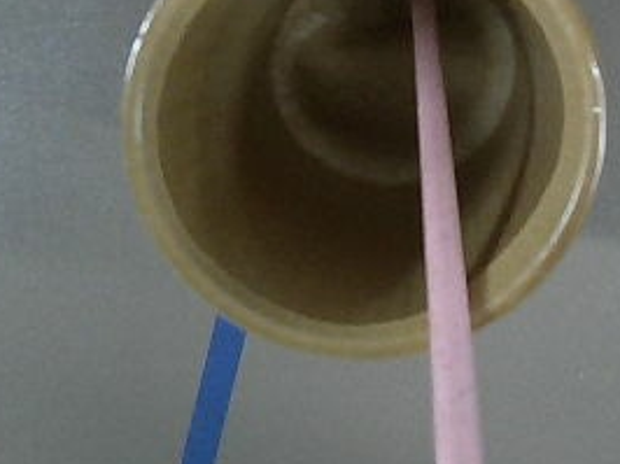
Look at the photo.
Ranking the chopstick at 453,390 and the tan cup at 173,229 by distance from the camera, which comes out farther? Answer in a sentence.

Comparing how far the chopstick at 453,390 and the tan cup at 173,229 are from the camera, the farther is the tan cup.

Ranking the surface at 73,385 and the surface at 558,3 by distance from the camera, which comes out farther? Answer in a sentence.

Comparing how far the surface at 73,385 and the surface at 558,3 are from the camera, the farther is the surface at 73,385.

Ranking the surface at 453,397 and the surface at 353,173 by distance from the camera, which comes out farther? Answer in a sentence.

Comparing how far the surface at 453,397 and the surface at 353,173 are from the camera, the farther is the surface at 353,173.

